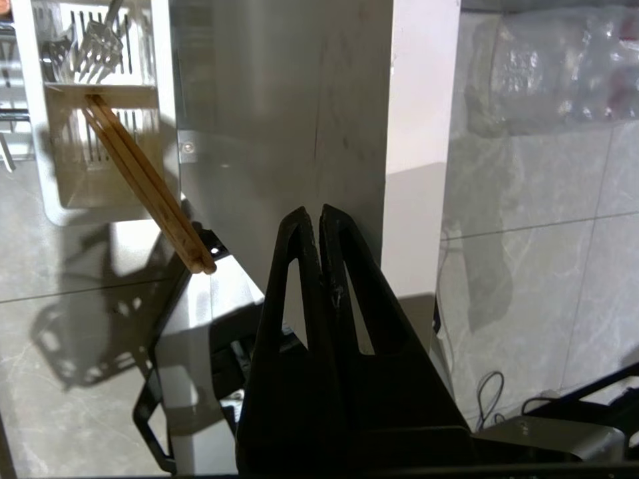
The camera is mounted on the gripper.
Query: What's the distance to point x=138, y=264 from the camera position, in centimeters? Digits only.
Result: 81.5
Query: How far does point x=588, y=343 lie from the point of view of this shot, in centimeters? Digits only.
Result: 146.8
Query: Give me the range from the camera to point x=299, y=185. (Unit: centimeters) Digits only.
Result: 17.3
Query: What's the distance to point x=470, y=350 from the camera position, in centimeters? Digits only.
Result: 125.1
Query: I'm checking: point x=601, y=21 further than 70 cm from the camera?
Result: Yes
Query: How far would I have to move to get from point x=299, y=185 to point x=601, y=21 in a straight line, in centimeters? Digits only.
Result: 107.5
